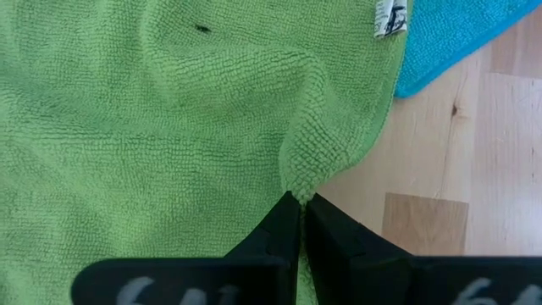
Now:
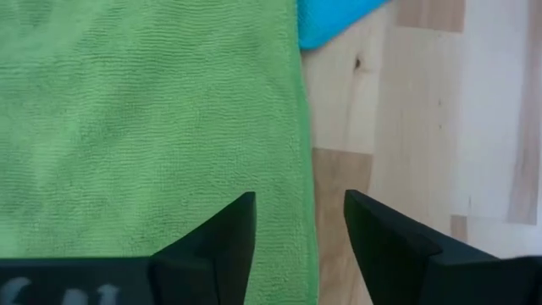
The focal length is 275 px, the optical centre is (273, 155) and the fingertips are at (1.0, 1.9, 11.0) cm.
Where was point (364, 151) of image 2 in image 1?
[460, 199]
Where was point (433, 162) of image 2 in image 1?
[526, 210]
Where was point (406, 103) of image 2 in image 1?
[500, 152]
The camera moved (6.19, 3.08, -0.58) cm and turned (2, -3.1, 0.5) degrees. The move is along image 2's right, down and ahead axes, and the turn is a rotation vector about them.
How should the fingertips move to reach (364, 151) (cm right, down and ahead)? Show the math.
In image 1: (460, 199)
Lens distortion: small
Without the rotation = (460, 199) rotated by (-2, 3.1, -0.5) degrees = (484, 209)
Shift in x = 484 - 364 = 120 px
Pixels from centre = 484 - 273 = 211 px
Depth = (focal length * move right - pixels from centre * move ahead) / shift = (275 * 6.19 - 211 * (-0.58)) / 120 = (1702.25 - (-122.38)) / 120 = 1824.63 / 120 = 15.2 cm
Right of the camera = (x - centre x) * depth / focal length = (364 - 273) * 15.2 / 275 = 5.0 cm
Down from the camera = (y - centre y) * depth / focal length = (151 - 155) * 15.2 / 275 = -0.2 cm
From the fingertips = (right, down, depth) - fingertips = (5.0, -0.2, 15.2) - (1.0, 1.9, 11.0) = (4.0, -2.1, 4.2) cm
Is that point where the fingertips would close? no
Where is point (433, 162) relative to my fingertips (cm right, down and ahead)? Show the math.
In image 1: (526, 210)
Lens distortion: small
Without the rotation = (526, 210) rotated by (-2, 3.1, -0.5) degrees = (558, 221)
Shift in x = 558 - 433 = 125 px
Pixels from centre = 558 - 273 = 285 px
Depth = (focal length * move right - pixels from centre * move ahead) / shift = (275 * 6.19 - 285 * (-0.58)) / 125 = (1702.25 - (-165.3)) / 125 = 1867.55 / 125 = 14.9 cm
Right of the camera = (x - centre x) * depth / focal length = (433 - 273) * 14.9 / 275 = 8.7 cm
Down from the camera = (y - centre y) * depth / focal length = (162 - 155) * 14.9 / 275 = 0.4 cm
From the fingertips = (right, down, depth) - fingertips = (8.7, 0.4, 14.9) - (1.0, 1.9, 11.0) = (7.7, -1.5, 3.9) cm
Is that point where the fingertips would close? no
